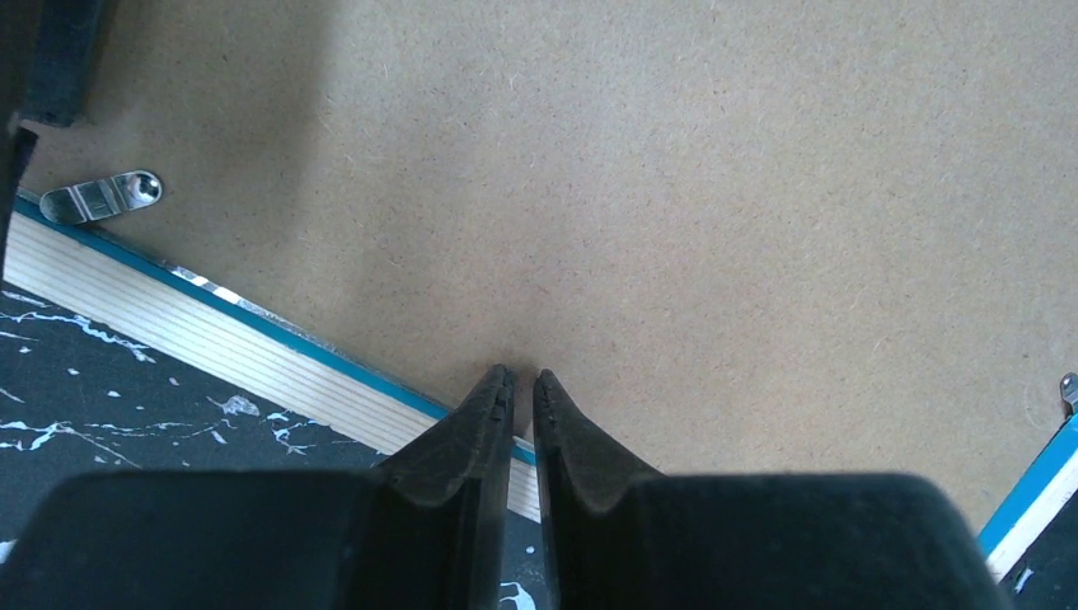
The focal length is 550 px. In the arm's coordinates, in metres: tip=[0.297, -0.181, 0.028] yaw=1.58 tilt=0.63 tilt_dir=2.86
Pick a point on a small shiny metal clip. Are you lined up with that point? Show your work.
Small shiny metal clip: at (95, 200)
Going straight down, the gripper lands at: (516, 368)
Offset right in the image ≈ -0.098 m
Offset up in the image ≈ 0.048 m
Image right, in the arm's axes = (cos(yaw), sin(yaw)) = (cos(1.58), sin(1.58)) = (-0.009, 1.000)
Image up, in the arm's axes = (-sin(yaw), cos(yaw)) = (-1.000, -0.009)
Move = offset right × image right + offset up × image up = -0.098 × (-0.009, 1.000) + 0.048 × (-1.000, -0.009) = (-0.047, -0.098) m
New position = tip + move = (0.297, -0.181) + (-0.047, -0.098) = (0.250, -0.279) m
Distance to move = √((-0.047)² + (-0.098)²) = 0.109 m
Lined up (within 0.02 m)? 0.109 ≥ 0.02, so no
